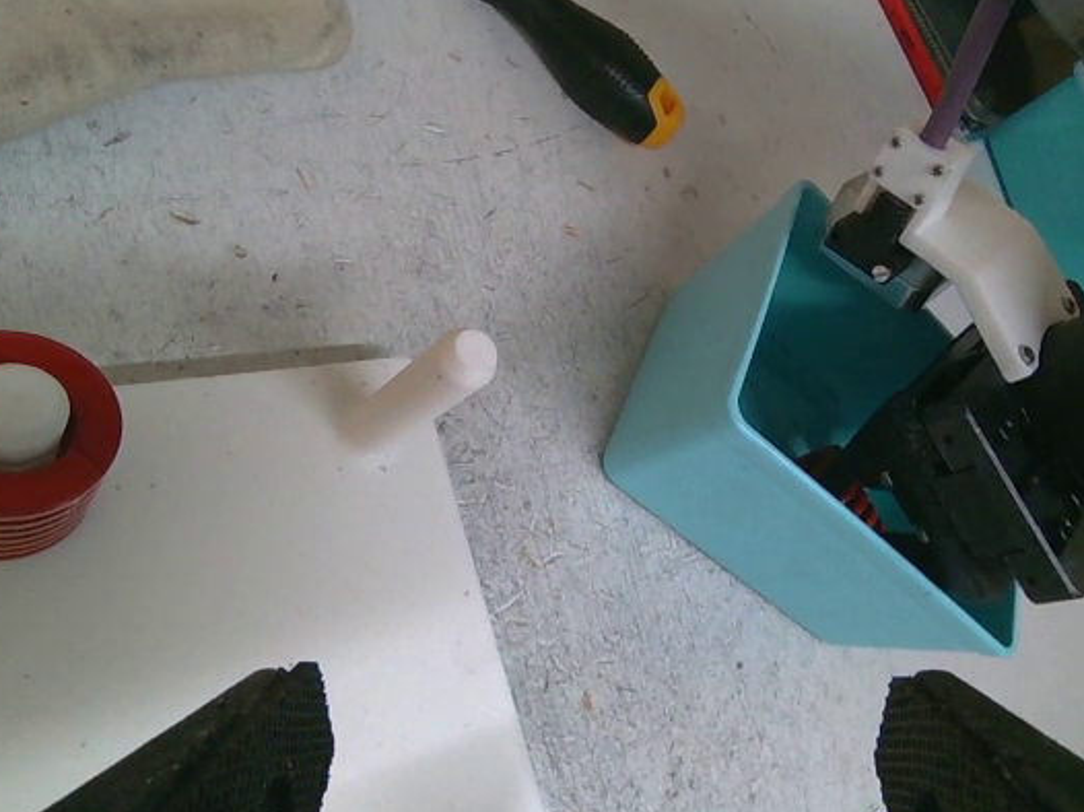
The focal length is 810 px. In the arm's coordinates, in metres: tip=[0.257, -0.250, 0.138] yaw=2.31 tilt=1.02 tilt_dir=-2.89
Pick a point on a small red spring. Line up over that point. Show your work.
Small red spring: pixel (827, 454)
Spot straight below the gripper: (285, 747)
Offset right in the picture: about 0.160 m
Offset up in the picture: about 0.100 m
Picture right, in the arm's axes = (cos(yaw), sin(yaw)) = (cos(2.31), sin(2.31)) = (-0.674, 0.739)
Picture up, in the arm's axes = (-sin(yaw), cos(yaw)) = (-0.739, -0.674)
Move = offset right * picture right + offset up * picture up = 0.160 * (-0.674, 0.739) + 0.100 * (-0.739, -0.674) = (-0.182, 0.051) m
New position = tip + move = (0.257, -0.250) + (-0.182, 0.051) = (0.075, -0.199) m
Length of the move = sqrt((-0.182)^2 + 0.051^2) = 0.189 m
Lined up to begin with (within 0.02 m)? 0.189 >= 0.02, so no
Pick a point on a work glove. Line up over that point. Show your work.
Work glove: pixel (56, 21)
Spot straight below the gripper: (285, 747)
Offset right in the picture: about -0.086 m
Offset up in the picture: about 0.154 m
Picture right, in the arm's axes = (cos(yaw), sin(yaw)) = (cos(2.31), sin(2.31)) = (-0.674, 0.739)
Picture up, in the arm's axes = (-sin(yaw), cos(yaw)) = (-0.739, -0.674)
Move = offset right * picture right + offset up * picture up = -0.086 * (-0.674, 0.739) + 0.154 * (-0.739, -0.674) = (-0.056, -0.167) m
New position = tip + move = (0.257, -0.250) + (-0.056, -0.167) = (0.201, -0.417) m
Length of the move = sqrt((-0.056)^2 + (-0.167)^2) = 0.176 m
Lined up to begin with (within 0.02 m)? 0.176 >= 0.02, so no
